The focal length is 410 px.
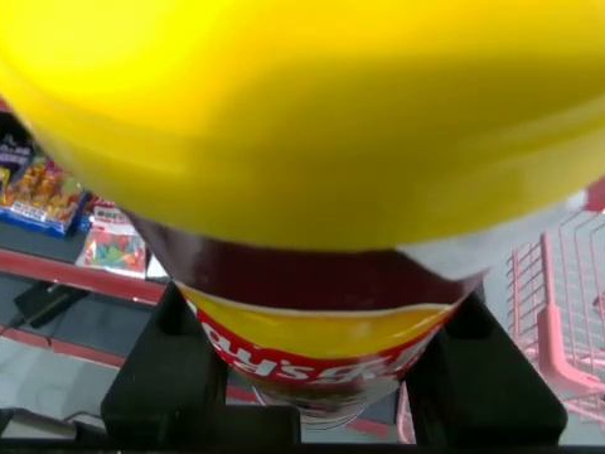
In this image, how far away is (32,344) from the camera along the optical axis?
1.047 meters

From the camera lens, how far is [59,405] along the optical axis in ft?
3.332

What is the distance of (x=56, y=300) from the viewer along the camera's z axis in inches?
40.52

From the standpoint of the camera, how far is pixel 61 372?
104.5 cm

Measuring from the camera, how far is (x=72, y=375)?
1.044 m

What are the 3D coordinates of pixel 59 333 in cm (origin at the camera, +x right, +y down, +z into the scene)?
(-63.2, 27.8, 102.8)

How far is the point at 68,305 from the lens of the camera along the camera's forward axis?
1059mm

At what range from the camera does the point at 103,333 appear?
1.034 metres

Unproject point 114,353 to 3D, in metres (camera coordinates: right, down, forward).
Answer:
(-0.479, 0.322, 1.013)

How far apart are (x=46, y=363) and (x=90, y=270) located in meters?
0.563

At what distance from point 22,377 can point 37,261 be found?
55.0cm

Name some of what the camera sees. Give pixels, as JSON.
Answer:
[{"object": "yellow-lidded maroon chip can", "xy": [314, 151]}]

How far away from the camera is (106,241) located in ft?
2.282
